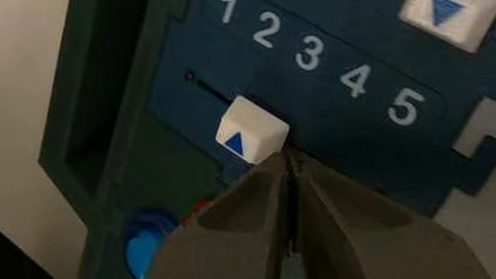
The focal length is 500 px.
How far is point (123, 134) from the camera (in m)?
0.188
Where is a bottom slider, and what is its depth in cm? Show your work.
Pixel: (252, 132)
Opposite edges: (237, 154), (265, 111)
Span in pixels = sqrt((265 - 237)^2 + (154 - 111)^2) = 51 px
Physical span ≈ 1.5 cm
Distance = focal length * physical span / span in pixels = 500 * 1.5 / 51 = 14.7 cm
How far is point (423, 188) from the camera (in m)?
0.132
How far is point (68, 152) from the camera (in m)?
0.209
